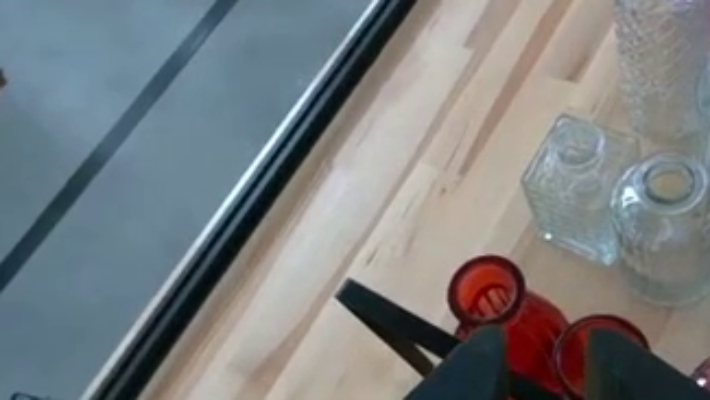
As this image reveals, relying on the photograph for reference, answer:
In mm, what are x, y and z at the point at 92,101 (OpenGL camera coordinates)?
(-740, 281, -2237)

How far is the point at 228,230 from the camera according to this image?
0.593 metres

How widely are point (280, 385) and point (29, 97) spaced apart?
6.863ft

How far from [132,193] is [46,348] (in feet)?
1.412

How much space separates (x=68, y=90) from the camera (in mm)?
2303

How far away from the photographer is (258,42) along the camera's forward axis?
2.110m

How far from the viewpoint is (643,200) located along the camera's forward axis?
1.093 feet

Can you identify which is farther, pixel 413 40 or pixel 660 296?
pixel 413 40

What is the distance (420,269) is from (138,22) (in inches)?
80.65

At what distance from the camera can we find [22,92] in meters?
2.374

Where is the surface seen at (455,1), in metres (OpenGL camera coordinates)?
(0.094, 0.182, -0.650)

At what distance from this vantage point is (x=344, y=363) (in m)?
0.505

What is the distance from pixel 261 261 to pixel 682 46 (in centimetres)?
35.6

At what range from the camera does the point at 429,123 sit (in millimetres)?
588

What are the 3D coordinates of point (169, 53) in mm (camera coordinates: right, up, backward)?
(-526, 425, -2226)

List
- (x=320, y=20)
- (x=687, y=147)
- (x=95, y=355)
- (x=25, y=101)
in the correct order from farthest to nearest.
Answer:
(x=25, y=101)
(x=320, y=20)
(x=95, y=355)
(x=687, y=147)

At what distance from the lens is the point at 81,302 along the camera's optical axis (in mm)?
1842

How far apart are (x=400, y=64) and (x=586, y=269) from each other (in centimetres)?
28.6

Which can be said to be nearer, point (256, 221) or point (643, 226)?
point (643, 226)

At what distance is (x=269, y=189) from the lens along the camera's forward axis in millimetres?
605

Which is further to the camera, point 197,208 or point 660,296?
point 197,208

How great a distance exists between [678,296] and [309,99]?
0.368 m

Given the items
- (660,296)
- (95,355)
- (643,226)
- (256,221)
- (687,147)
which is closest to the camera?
(643,226)
